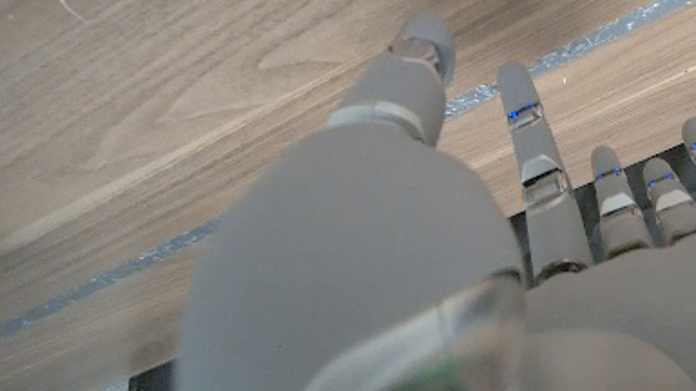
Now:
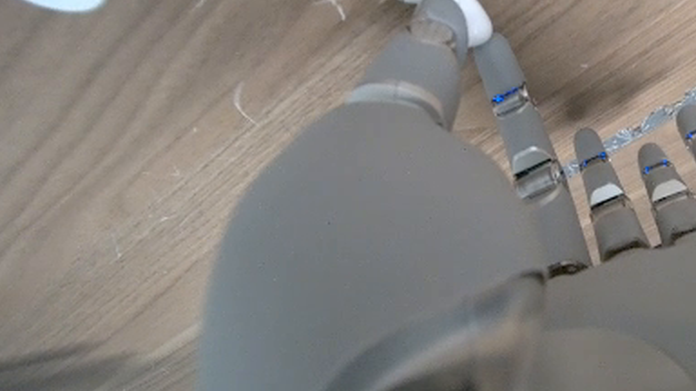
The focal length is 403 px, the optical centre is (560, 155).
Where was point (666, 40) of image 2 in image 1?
[508, 8]
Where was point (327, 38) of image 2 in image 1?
out of view
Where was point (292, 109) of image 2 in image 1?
[126, 13]
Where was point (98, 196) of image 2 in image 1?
out of view
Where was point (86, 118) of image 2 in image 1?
out of view
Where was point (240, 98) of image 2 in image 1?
out of view
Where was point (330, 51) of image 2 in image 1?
out of view
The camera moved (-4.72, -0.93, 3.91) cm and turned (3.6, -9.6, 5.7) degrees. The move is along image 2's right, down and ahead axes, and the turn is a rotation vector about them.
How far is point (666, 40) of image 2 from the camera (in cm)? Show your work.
Match in image 1: (508, 8)
Lens distortion: small, but non-square pixels can throw off triangulation
Depth by eye ≈ 19.0 cm
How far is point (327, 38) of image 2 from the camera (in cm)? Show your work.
Match in image 1: out of view, so can't triangulate
Depth by eye ≈ 13.5 cm
